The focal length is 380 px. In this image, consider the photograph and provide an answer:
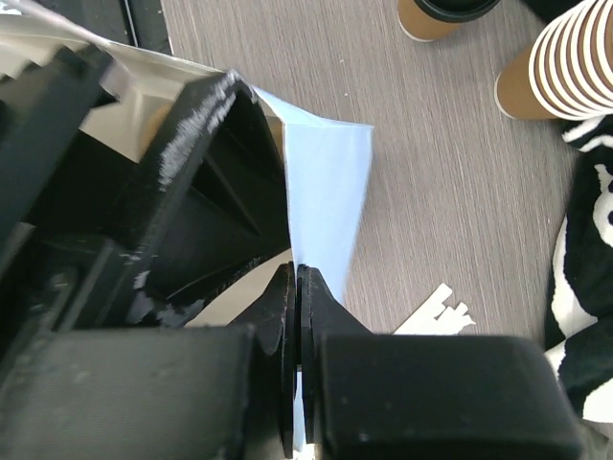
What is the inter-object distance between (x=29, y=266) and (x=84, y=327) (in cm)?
3.0

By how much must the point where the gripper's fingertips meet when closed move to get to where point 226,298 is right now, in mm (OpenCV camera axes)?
(-90, 60, 278)

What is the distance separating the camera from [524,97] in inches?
13.24

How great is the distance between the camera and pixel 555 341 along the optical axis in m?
0.416

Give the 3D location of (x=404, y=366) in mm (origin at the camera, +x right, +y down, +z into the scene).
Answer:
(8, 12, 32)

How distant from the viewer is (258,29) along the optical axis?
0.391 metres

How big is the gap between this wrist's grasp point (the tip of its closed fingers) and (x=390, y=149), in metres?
0.293

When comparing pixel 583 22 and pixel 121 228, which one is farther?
pixel 583 22

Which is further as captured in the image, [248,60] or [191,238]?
[248,60]

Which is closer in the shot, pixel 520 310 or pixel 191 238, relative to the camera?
pixel 191 238

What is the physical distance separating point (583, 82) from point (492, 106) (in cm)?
14.2

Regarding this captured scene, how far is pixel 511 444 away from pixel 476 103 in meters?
0.434

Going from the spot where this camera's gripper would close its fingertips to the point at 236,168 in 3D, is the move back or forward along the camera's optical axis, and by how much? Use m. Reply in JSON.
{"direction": "back", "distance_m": 0.024}

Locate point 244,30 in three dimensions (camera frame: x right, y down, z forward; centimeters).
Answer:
(-6.6, -20.9, 39.1)

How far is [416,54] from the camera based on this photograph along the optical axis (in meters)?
0.394

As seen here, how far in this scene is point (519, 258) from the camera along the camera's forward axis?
422 mm

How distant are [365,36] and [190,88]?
347 mm

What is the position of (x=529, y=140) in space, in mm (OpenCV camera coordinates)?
(241, -97, 405)

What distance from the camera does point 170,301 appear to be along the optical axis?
0.336 feet

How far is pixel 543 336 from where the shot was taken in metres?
0.434

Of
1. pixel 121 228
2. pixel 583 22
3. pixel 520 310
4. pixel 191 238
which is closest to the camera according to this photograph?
pixel 121 228

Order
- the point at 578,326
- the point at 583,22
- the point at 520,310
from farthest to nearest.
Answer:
the point at 520,310
the point at 578,326
the point at 583,22

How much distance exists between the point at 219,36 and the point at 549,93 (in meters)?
0.316

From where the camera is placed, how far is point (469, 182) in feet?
1.350

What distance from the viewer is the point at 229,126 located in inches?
4.53

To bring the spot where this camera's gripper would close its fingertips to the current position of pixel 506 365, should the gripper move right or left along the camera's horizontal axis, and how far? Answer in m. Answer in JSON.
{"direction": "right", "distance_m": 0.020}

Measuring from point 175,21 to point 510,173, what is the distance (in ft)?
1.296
